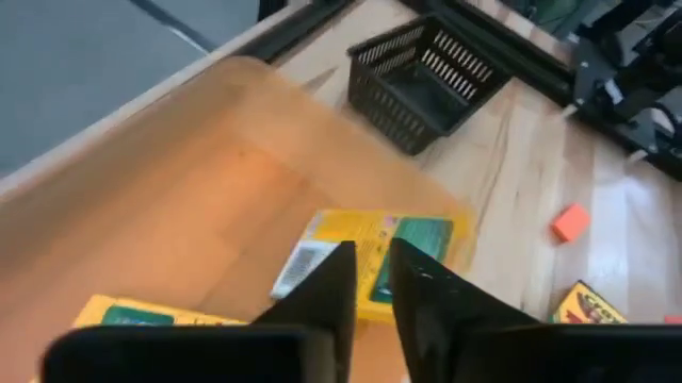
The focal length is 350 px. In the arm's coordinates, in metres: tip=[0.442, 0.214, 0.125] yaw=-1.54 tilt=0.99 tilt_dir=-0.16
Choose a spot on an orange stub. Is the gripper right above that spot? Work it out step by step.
Orange stub: pixel (571, 222)
Going straight down, the gripper lands at: (301, 343)
Offset right in the picture ≈ 0.256 m
Offset up in the picture ≈ 0.123 m
Picture right, in the arm's axes = (cos(yaw), sin(yaw)) = (cos(-1.54), sin(-1.54)) = (0.031, -1.000)
Picture up, in the arm's axes = (-sin(yaw), cos(yaw)) = (1.000, 0.031)
Move = offset right * picture right + offset up * picture up = 0.256 * (0.031, -1.000) + 0.123 * (1.000, 0.031) = (0.131, -0.252) m
Goal = tip + move = (0.442, 0.214) + (0.131, -0.252) = (0.573, -0.038) m
Distance to move = sqrt(0.131^2 + (-0.252)^2) = 0.284 m
Lined up (within 0.02 m)? 0.284 >= 0.02, so no
